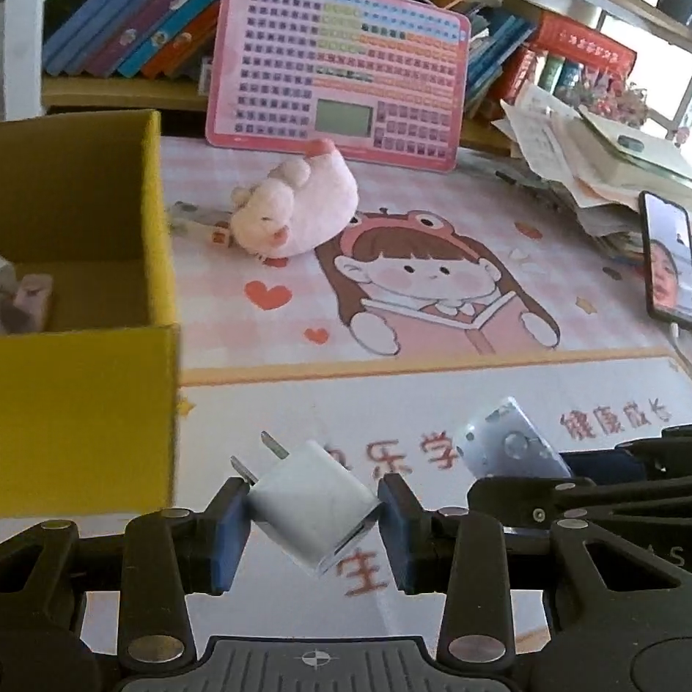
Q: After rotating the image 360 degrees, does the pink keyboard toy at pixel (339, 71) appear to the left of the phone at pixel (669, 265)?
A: Yes
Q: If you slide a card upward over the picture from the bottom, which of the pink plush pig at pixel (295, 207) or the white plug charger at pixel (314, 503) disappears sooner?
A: The white plug charger
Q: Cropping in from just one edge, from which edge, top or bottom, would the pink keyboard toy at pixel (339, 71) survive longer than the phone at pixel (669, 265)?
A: Bottom
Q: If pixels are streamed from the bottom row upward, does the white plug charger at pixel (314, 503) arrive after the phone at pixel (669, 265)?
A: No
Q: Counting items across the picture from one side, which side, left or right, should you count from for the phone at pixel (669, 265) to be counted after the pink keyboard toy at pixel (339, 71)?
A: Left
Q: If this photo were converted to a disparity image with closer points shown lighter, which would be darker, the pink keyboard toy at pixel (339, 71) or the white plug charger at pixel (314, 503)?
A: The pink keyboard toy
